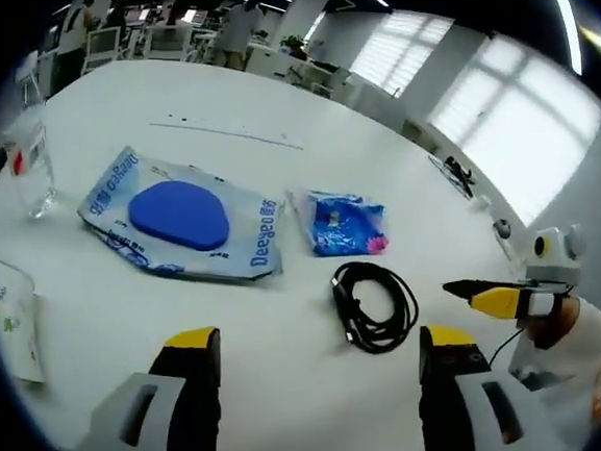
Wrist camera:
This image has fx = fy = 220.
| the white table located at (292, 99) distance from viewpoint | 25.6 inches |
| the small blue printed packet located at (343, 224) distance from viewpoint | 11.5 inches |
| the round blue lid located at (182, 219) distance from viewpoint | 7.5 inches |
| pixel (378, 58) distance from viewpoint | 116.6 inches |
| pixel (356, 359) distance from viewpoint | 7.0 inches |
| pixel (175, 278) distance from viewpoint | 6.5 inches |
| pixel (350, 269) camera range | 9.6 inches |
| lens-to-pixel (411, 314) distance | 9.6 inches |
